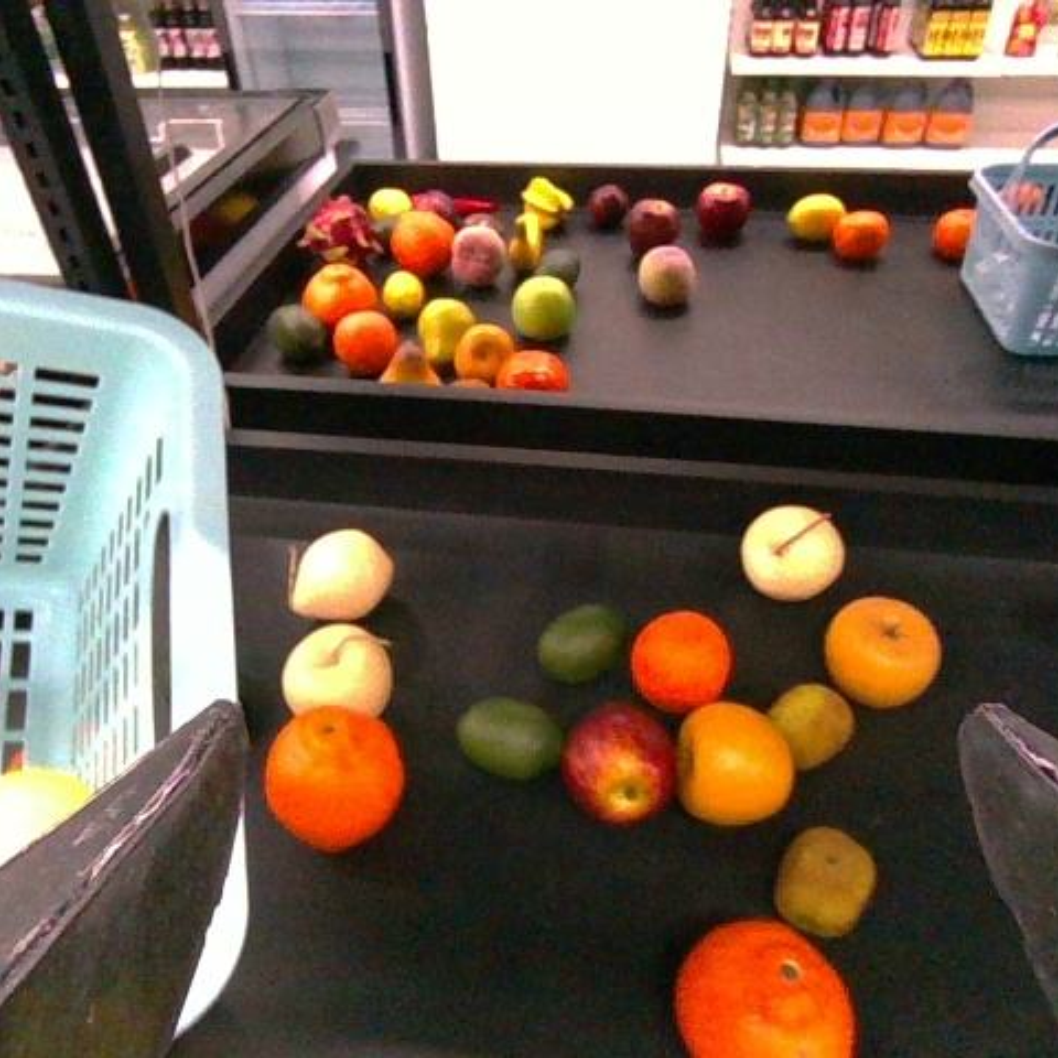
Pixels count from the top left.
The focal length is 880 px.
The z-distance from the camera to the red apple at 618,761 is 61.0 cm.
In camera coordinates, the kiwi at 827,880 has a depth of 56.3 cm.
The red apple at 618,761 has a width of 8.0 cm.
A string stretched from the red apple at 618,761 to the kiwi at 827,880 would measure 15.3 cm.
